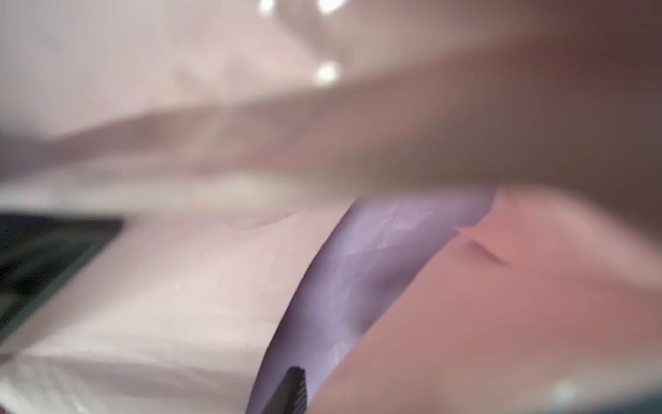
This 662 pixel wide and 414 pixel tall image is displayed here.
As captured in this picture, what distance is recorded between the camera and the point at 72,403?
0.333 ft

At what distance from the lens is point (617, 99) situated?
0.06 meters

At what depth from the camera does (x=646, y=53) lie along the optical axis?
0.06 meters

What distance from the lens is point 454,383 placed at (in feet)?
0.23

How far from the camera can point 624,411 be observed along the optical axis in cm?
7.0

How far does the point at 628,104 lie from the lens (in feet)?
0.20

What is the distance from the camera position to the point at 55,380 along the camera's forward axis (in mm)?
100

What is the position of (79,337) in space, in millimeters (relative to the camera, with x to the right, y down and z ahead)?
(-64, 31, 99)

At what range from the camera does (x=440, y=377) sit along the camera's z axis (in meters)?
0.07

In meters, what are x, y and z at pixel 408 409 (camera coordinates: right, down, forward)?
(0.016, 0.038, 0.073)

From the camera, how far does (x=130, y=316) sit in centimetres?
10.0
